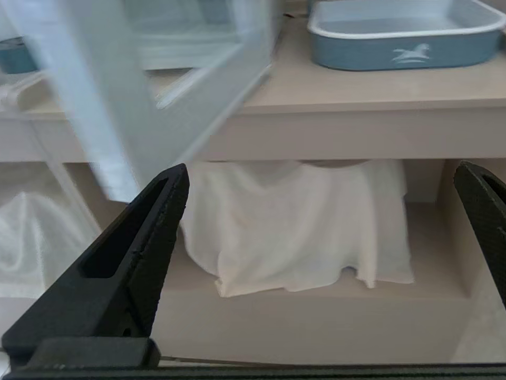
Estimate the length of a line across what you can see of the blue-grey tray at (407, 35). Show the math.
Physical size ≈ 32.3 cm
Edges: (310, 35), (502, 35)
Size in pixels = 502 − 310 = 192 px
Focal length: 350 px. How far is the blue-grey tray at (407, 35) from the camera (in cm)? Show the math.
Depth = focal length × physical size / size in pixels = 350 × 32.3 / 192 = 58.9 cm
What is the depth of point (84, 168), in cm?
69.1
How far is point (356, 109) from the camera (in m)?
0.507
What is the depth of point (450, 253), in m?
0.885
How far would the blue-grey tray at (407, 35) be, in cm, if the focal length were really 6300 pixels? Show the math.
Depth = focal length × physical size / size in pixels = 6300 × 32.3 / 192 = 1059.8 cm
